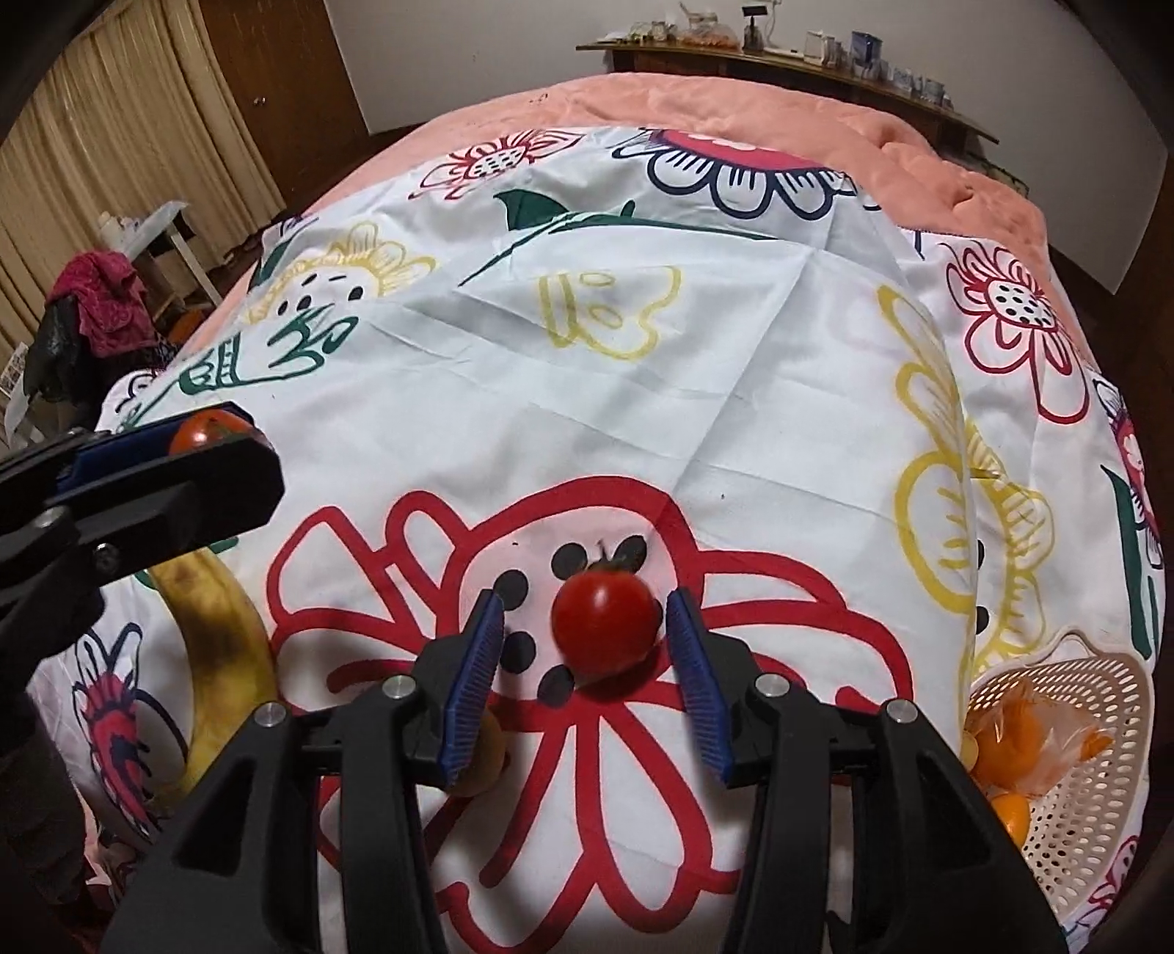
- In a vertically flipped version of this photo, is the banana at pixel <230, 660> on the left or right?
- Left.
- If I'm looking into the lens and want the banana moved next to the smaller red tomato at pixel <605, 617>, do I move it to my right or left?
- Left.
